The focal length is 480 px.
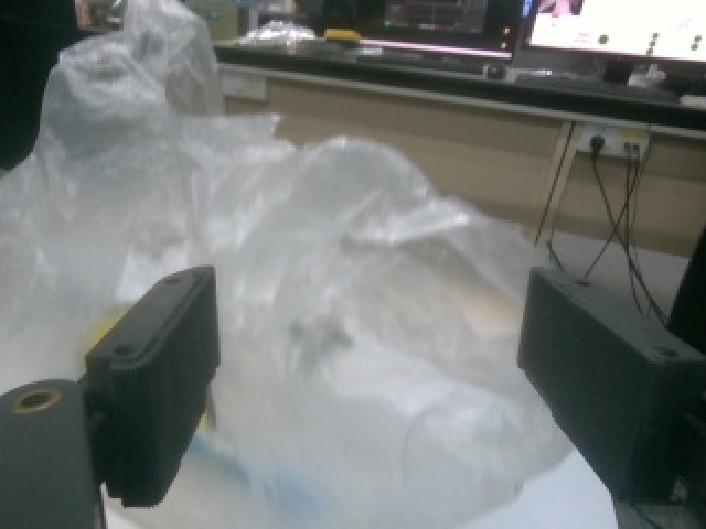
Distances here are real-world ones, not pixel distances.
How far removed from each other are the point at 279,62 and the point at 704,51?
124.3 cm

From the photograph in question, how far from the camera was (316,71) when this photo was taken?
1491mm

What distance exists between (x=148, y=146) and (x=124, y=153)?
1.7 centimetres

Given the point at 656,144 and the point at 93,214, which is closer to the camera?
the point at 93,214

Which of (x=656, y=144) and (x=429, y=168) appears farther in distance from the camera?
(x=429, y=168)

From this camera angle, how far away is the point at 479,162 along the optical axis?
5.216ft

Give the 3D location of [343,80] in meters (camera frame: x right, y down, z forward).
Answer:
(-0.033, -0.582, 1.514)

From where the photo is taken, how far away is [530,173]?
1.56 meters

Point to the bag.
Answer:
(303, 329)

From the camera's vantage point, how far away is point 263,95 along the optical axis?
1.65m

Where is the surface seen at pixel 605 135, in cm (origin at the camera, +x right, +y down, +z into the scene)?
(73.1, -37.5, 142.5)

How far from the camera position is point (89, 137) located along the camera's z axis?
0.29 metres

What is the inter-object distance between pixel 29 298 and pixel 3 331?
3.3 cm

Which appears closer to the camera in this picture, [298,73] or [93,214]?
[93,214]

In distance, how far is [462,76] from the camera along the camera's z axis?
1.33 metres

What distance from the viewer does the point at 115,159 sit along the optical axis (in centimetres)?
28.9

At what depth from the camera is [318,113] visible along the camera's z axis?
5.400 feet

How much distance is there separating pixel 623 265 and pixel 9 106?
1957 millimetres
